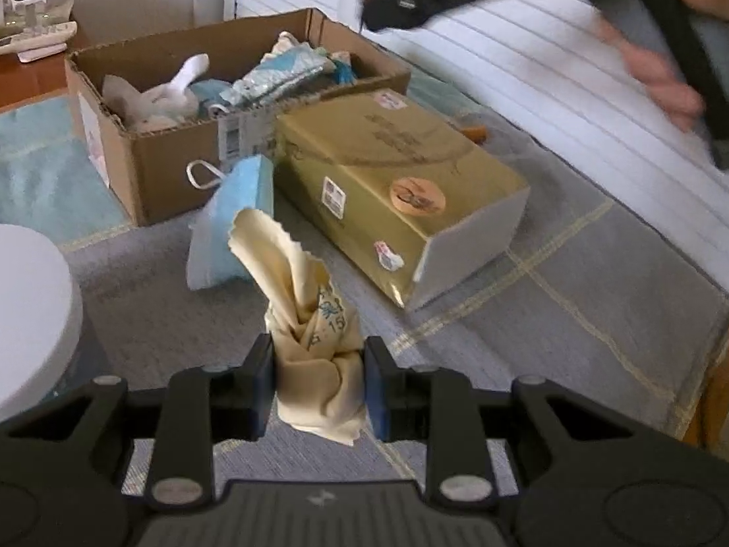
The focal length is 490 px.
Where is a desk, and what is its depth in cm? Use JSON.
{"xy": [591, 288], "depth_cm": 29.2}
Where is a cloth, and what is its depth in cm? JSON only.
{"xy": [311, 335], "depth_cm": 13.4}
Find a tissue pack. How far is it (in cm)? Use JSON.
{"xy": [393, 183], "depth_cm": 25.2}
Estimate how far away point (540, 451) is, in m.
0.070
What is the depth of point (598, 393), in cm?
23.2
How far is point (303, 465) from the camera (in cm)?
19.8
